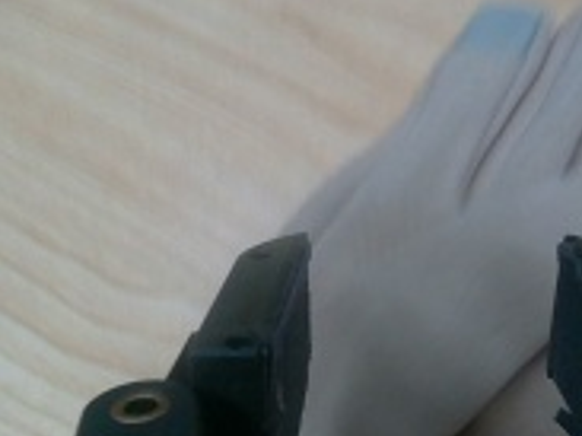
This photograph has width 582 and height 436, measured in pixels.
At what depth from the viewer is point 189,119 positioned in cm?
19.4

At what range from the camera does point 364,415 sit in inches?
4.60

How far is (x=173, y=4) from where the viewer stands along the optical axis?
0.23 m

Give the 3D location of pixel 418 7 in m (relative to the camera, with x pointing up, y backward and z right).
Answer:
(0.062, -0.207, 0.038)

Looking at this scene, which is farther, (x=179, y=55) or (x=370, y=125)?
(x=179, y=55)

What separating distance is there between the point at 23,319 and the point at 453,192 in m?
0.10

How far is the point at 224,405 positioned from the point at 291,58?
0.479ft

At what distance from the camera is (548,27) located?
186mm

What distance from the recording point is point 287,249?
9.8 cm

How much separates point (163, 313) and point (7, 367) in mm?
36

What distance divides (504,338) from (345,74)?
3.98 inches

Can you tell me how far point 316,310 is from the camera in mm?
141

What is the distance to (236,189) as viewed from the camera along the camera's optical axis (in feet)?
0.58

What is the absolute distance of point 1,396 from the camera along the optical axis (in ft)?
0.50

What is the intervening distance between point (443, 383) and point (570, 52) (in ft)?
0.33

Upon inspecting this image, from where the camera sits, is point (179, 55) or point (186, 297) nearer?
point (186, 297)

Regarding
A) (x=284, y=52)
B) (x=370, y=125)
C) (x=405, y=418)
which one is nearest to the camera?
(x=405, y=418)

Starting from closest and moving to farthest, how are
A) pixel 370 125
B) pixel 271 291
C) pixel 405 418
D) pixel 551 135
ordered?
pixel 271 291
pixel 405 418
pixel 551 135
pixel 370 125

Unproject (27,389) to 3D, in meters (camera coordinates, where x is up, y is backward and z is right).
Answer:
(-0.037, -0.153, -0.056)

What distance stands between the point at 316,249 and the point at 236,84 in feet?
0.21

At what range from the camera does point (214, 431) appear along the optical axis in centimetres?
7.2

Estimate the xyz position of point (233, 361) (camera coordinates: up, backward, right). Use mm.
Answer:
(-15, -71, -6)
